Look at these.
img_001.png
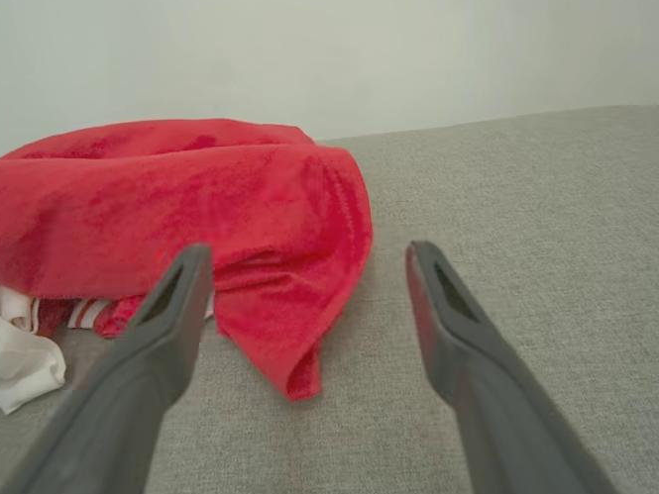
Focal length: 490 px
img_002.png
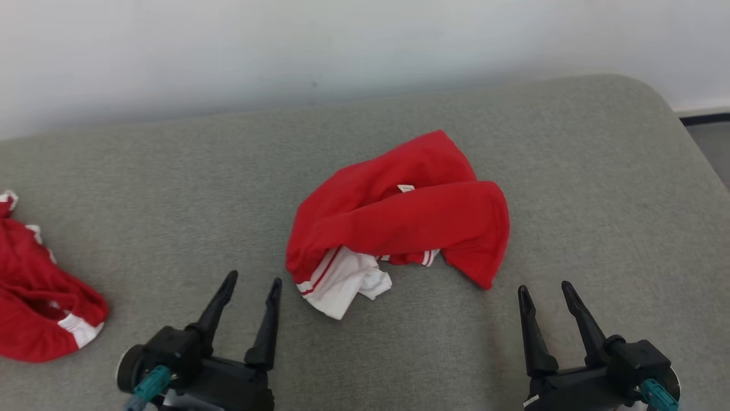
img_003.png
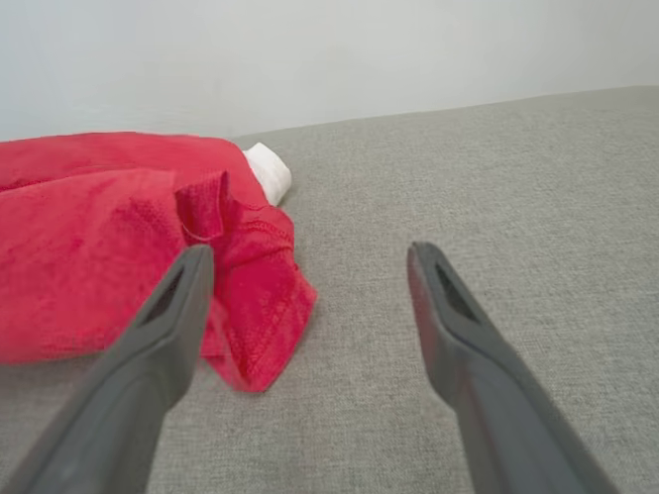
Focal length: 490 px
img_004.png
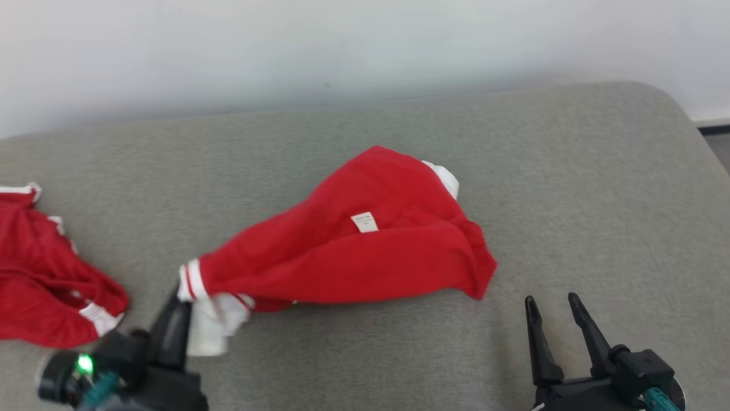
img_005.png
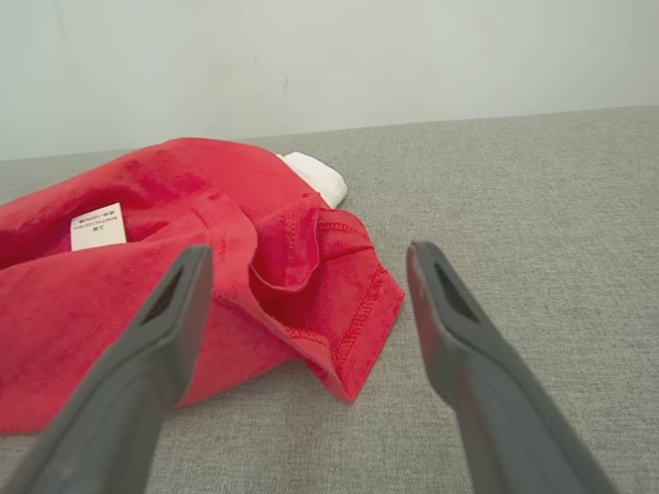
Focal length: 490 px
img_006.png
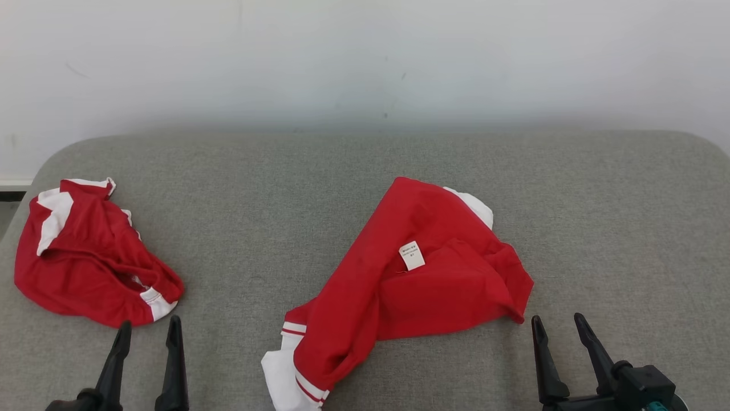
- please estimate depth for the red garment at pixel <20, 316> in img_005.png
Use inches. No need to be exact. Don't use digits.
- Eight inches.
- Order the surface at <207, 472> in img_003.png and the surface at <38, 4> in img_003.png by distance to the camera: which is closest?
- The surface at <207, 472> in img_003.png.
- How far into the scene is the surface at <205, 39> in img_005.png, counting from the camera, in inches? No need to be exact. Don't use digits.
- Twenty-four inches.
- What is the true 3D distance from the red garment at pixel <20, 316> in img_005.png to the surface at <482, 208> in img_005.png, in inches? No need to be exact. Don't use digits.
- Ten inches.
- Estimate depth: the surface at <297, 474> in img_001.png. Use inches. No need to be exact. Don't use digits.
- Seven inches.
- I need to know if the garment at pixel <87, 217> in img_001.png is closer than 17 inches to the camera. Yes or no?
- Yes.
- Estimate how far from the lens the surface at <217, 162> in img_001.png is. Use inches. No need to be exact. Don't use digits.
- Nine inches.
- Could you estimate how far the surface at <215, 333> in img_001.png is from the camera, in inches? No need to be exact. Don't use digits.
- Ten inches.
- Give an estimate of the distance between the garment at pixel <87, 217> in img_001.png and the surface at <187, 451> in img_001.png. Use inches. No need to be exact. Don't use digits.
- Five inches.
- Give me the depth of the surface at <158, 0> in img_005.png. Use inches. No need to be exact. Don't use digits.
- Twenty-three inches.
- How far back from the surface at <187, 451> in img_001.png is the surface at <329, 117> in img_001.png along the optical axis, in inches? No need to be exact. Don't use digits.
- Eighteen inches.
